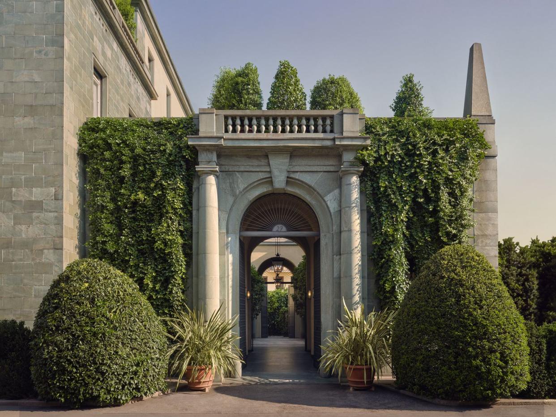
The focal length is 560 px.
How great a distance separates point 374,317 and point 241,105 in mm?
28020

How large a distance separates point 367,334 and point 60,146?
28.5 feet

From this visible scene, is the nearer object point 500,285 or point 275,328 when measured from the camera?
point 500,285

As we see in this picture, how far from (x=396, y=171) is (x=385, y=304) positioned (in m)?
3.58

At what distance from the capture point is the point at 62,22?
1404 cm

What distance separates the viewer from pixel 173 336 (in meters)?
14.3

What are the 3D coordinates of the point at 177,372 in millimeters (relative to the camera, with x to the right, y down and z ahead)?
(-2476, 4025, 13781)

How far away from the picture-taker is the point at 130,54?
64.8ft

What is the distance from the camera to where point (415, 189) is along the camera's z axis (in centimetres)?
1530

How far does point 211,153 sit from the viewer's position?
15.0 meters

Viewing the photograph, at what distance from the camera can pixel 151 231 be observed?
14.9 meters

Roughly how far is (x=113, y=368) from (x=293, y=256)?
25.7 metres

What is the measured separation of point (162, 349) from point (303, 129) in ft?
22.4

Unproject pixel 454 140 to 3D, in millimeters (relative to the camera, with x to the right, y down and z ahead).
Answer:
(4806, -1863, 15328)

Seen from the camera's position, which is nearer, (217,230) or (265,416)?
(265,416)

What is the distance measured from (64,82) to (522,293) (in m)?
15.0

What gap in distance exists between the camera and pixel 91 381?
1062cm

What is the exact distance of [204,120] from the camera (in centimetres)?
1502

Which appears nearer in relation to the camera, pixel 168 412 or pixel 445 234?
pixel 168 412

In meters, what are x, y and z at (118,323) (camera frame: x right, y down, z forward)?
(-3.15, 2.28, 11.12)

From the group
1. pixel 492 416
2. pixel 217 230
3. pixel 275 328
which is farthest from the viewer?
pixel 275 328

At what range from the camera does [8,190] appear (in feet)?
44.7

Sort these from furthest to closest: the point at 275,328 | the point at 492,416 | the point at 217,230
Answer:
the point at 275,328 → the point at 217,230 → the point at 492,416
